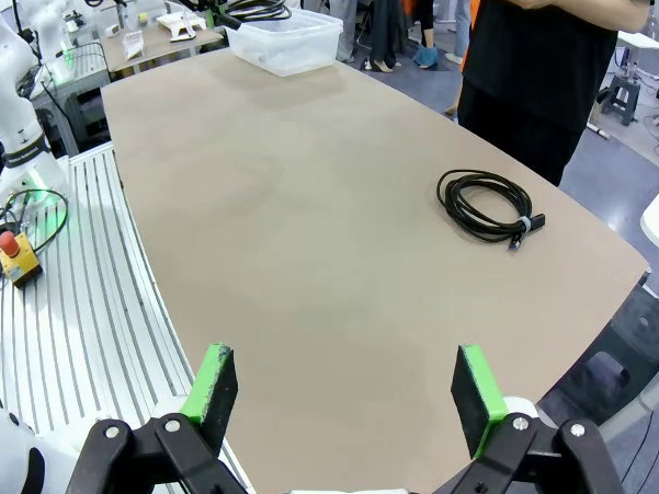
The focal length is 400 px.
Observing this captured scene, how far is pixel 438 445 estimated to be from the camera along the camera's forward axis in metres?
0.31

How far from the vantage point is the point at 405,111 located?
0.76 meters

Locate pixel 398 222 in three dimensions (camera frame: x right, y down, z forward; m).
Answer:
(0.091, -0.032, 0.518)

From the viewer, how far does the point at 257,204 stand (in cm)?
54.7

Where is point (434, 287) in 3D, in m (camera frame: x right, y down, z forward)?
(0.120, 0.046, 0.440)

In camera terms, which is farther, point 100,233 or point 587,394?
point 587,394

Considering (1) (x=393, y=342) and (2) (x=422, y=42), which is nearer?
(1) (x=393, y=342)

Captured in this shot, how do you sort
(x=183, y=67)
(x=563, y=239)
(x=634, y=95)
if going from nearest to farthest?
(x=563, y=239)
(x=183, y=67)
(x=634, y=95)

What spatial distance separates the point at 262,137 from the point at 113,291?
381 mm

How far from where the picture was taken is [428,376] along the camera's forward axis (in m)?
0.36

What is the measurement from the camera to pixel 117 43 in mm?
1933

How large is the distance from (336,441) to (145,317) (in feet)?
1.34

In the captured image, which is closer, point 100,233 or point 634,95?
point 100,233

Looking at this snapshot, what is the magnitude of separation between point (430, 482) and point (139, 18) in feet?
9.78

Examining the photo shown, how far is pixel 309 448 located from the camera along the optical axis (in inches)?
12.34

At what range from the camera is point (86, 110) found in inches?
93.11

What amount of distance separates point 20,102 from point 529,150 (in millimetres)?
1168

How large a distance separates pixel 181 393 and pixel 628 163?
3.06 meters

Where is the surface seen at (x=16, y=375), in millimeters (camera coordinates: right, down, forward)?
(-523, 212, 490)

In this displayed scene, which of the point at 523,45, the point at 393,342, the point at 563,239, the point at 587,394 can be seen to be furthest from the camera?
the point at 587,394

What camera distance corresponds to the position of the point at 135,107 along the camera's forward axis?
2.673 ft

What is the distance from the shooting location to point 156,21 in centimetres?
224.4

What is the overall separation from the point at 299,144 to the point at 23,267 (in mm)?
589
